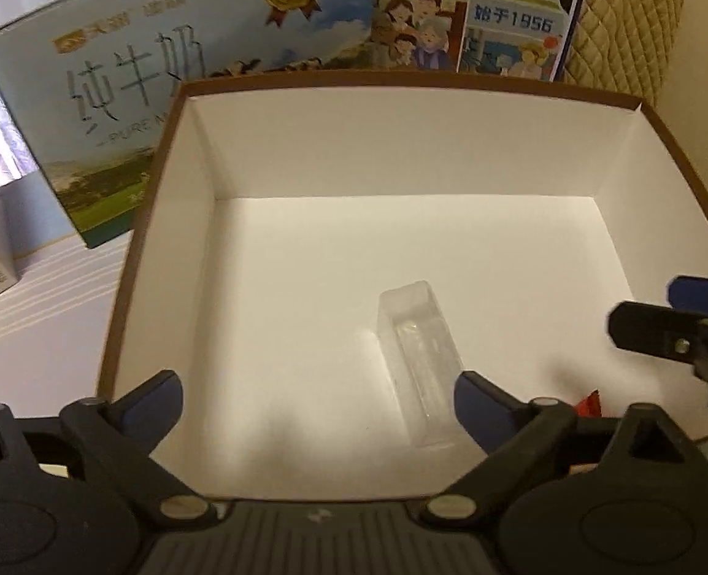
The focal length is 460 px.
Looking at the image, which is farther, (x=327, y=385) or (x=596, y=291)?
(x=596, y=291)

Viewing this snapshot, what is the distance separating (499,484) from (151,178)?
0.219 metres

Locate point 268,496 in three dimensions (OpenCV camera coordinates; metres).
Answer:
(-0.048, 0.122, 0.243)

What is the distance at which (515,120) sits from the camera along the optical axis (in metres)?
0.299

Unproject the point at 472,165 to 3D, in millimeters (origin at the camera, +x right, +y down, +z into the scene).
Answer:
(93, -93, 338)

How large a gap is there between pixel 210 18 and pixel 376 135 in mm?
139

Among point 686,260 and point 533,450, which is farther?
point 686,260

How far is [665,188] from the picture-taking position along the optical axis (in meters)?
0.269

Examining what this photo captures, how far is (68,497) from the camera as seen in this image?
5.5cm

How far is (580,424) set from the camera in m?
0.090

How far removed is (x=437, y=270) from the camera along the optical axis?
0.330 metres

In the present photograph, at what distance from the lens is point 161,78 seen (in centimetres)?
25.4

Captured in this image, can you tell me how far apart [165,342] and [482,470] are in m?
0.195

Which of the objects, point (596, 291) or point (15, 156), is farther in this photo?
point (15, 156)

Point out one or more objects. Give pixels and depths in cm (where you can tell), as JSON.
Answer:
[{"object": "clear plastic case", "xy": [421, 360]}, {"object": "white-lined box", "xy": [203, 170], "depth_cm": 31.2}, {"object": "pale blue milk carton", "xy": [161, 59], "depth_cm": 24.4}]

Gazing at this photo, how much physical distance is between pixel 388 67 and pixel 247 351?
297 millimetres

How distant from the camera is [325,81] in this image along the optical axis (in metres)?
0.271

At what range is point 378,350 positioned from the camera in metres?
0.295
